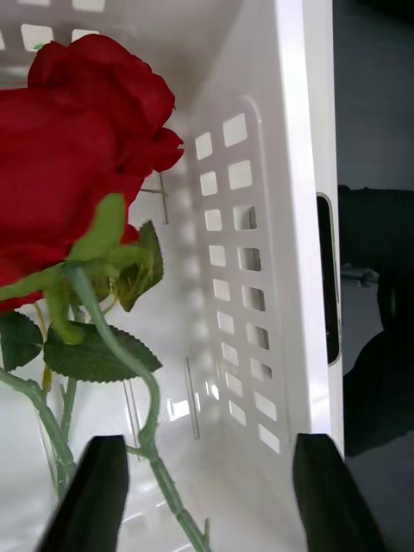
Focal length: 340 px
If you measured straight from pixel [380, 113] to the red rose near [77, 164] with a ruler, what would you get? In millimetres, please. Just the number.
1315
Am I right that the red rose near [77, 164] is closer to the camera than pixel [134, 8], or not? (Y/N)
Y
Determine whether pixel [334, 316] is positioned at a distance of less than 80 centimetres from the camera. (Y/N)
Y
